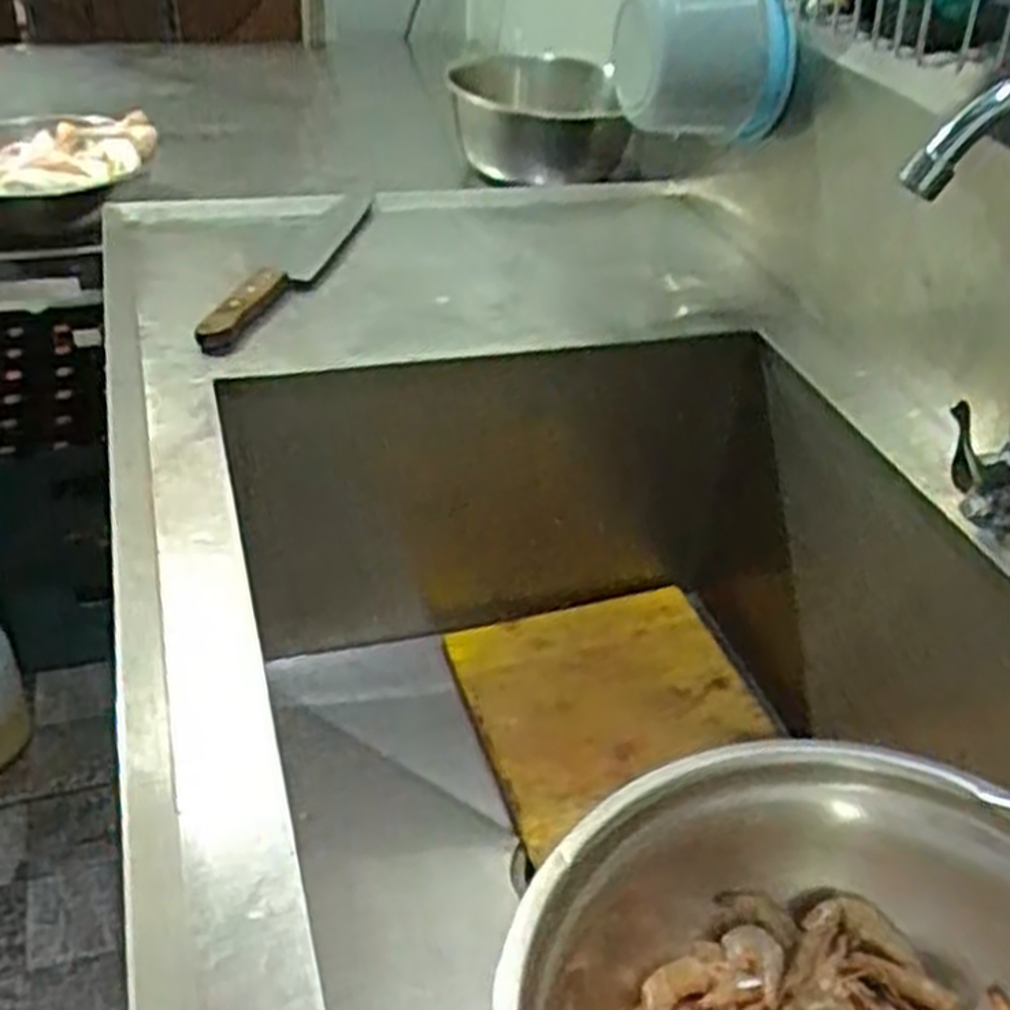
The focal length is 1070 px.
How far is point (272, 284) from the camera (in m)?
0.92
